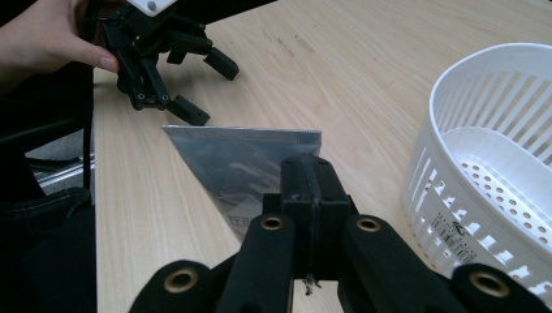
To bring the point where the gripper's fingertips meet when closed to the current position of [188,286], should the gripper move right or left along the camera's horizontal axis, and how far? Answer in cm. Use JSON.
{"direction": "left", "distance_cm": 2.6}

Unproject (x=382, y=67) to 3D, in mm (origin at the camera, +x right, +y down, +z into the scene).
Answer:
(128, -107, 338)

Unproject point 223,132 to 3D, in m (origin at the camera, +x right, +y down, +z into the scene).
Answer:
(-0.017, -0.008, 0.091)

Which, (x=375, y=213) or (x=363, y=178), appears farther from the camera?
(x=363, y=178)

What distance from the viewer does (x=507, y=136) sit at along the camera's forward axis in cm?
21.7

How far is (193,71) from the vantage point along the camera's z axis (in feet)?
1.26

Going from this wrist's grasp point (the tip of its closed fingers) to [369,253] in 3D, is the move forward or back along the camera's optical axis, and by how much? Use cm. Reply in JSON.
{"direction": "back", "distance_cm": 5.2}

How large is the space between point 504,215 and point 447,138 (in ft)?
0.45

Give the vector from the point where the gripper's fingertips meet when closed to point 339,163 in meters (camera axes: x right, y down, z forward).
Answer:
(0.050, 0.000, 0.150)

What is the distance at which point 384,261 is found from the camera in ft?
0.19

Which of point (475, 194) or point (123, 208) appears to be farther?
point (123, 208)

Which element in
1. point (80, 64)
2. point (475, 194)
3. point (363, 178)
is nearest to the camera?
point (475, 194)

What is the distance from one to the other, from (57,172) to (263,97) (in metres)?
1.20

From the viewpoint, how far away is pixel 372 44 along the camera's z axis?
14.42 inches

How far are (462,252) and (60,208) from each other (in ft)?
1.50

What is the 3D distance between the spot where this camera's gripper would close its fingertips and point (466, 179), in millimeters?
78

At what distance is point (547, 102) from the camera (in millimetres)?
184

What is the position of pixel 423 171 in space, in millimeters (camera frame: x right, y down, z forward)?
(88, 9, 168)

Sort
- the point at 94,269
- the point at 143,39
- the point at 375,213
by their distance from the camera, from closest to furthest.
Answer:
the point at 375,213, the point at 143,39, the point at 94,269

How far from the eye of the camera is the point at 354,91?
1.042ft

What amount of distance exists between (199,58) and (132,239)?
26.4 centimetres

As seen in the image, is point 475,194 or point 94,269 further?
point 94,269

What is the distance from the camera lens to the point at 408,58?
0.34m

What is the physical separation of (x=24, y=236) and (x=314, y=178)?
0.45 metres

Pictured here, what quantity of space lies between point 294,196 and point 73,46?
299mm

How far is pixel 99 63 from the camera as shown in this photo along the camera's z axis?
0.891 ft

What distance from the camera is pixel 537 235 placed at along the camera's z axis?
20.0cm
